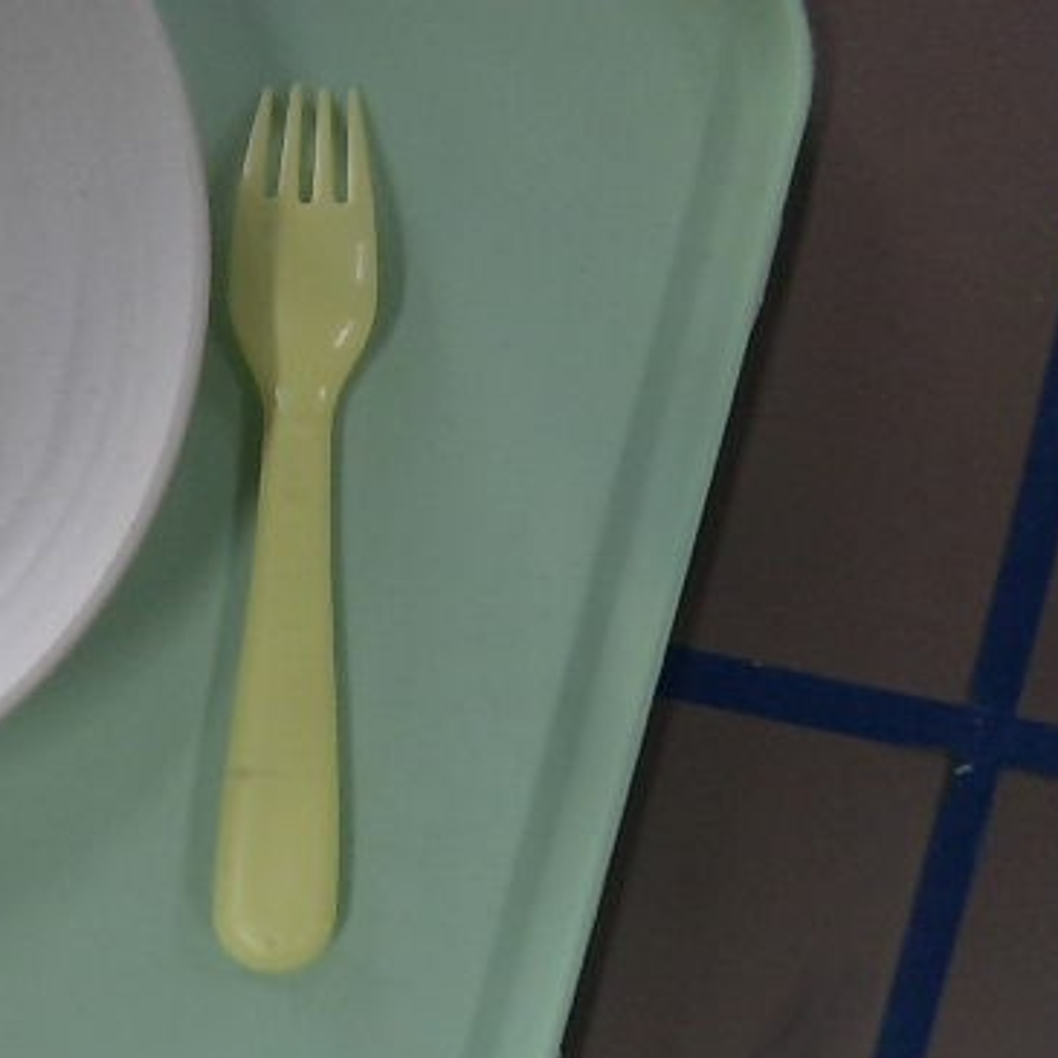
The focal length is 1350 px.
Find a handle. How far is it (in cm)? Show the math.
Location: (276, 876)
Edge pixels: (276, 407), (276, 969)
Size in the image = 969 - 407 = 562 px
Physical size ≈ 9.9 cm
Depth = focal length * physical size / size in the image = 1350 * 9.9 / 562 = 23.8 cm
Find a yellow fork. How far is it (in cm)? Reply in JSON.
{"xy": [302, 268], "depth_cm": 23.4}
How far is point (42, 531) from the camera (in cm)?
23.6
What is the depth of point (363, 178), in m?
0.235
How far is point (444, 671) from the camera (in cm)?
24.5
